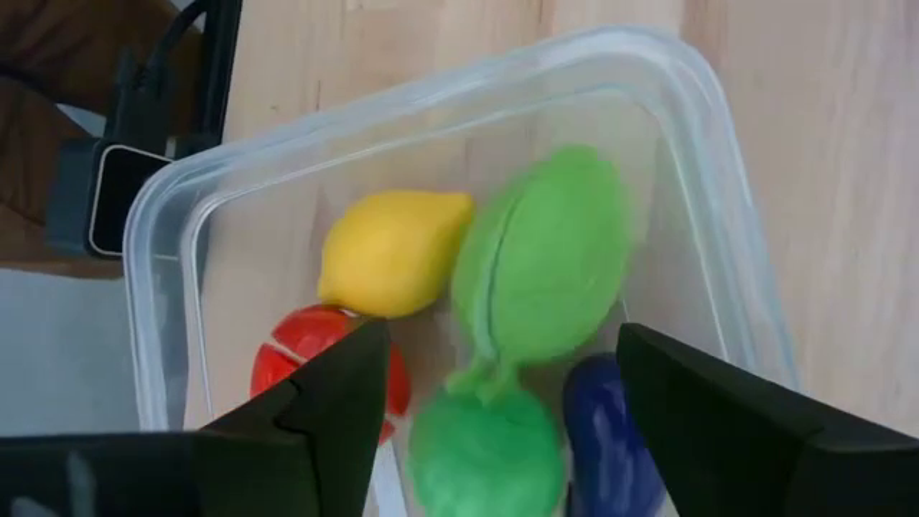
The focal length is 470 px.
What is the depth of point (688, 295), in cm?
16.1
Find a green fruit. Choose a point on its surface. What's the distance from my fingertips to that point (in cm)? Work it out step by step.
Where the fingertips would meet: pixel (500, 342), depth: about 10.9 cm
Green fruit: pixel (486, 471), depth: about 12.7 cm
Forward = object depth - fingertip depth = 12.7 - 10.9 = 1.8 cm
Right of the fingertips: about -0.2 cm
Down from the fingertips: about 3.9 cm
Distance = sqrt(forward^2 + right^2 + down^2) = sqrt(1.8^2 + (-0.2)^2 + 3.9^2) = 4.3 cm
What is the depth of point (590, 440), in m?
0.137
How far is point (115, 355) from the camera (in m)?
1.338
